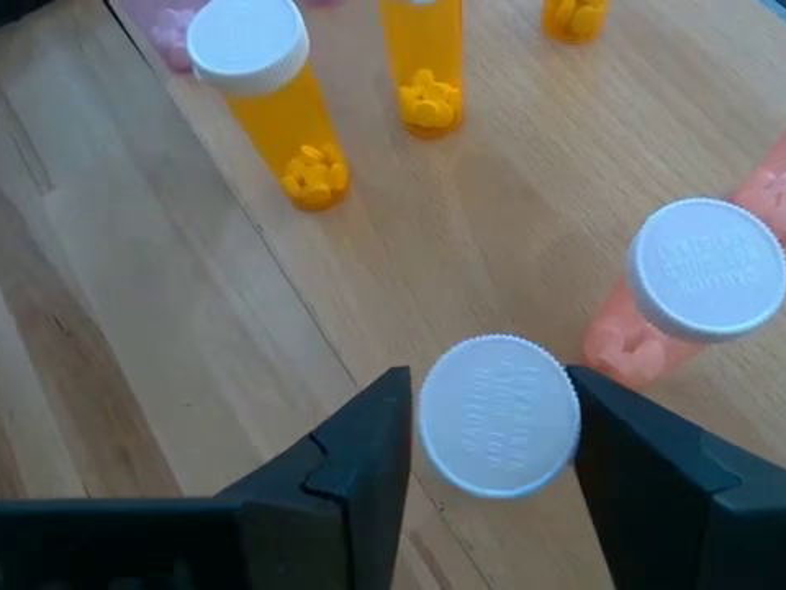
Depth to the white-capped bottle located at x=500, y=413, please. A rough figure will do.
approx. 3 inches
